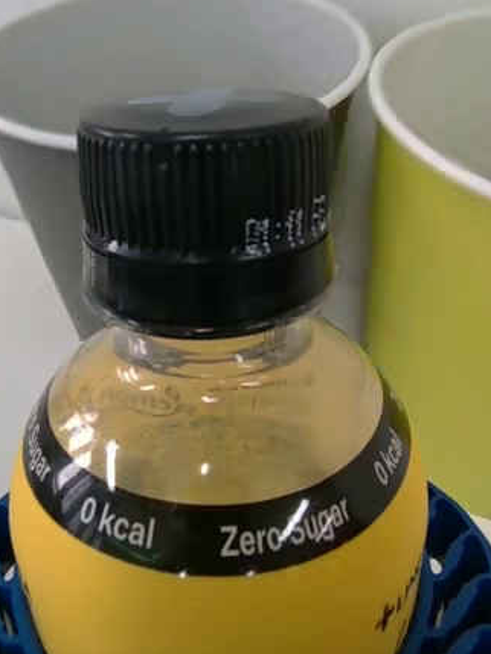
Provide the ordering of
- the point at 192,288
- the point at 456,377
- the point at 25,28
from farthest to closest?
the point at 25,28 > the point at 456,377 > the point at 192,288

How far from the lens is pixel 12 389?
0.432 meters

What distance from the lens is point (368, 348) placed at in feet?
1.208

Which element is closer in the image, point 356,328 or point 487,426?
point 487,426

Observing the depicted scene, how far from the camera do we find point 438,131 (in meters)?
0.329

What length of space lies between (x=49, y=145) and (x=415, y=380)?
0.678 feet

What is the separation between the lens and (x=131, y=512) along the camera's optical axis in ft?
0.261

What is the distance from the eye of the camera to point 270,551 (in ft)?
0.260

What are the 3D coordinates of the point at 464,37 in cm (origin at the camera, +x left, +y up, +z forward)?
(-11.5, 15.2, 30.5)

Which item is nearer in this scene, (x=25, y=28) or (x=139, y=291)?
(x=139, y=291)

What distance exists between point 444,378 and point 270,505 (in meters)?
0.226

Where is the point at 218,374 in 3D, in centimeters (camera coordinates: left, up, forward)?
(0.4, -0.6, 8.5)

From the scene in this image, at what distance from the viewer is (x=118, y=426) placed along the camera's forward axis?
0.278 feet

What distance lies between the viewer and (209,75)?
1.248 ft

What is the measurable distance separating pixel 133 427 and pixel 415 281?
204mm

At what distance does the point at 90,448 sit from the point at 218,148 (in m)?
0.045

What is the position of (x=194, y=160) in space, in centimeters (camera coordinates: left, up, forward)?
(0.6, 2.0, 6.9)

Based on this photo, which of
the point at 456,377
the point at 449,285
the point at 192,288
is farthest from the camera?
the point at 456,377

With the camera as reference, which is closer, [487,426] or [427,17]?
[487,426]

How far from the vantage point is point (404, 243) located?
0.259m

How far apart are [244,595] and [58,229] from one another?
0.240 metres

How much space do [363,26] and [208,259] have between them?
1.104 feet

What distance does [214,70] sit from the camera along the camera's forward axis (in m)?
0.377
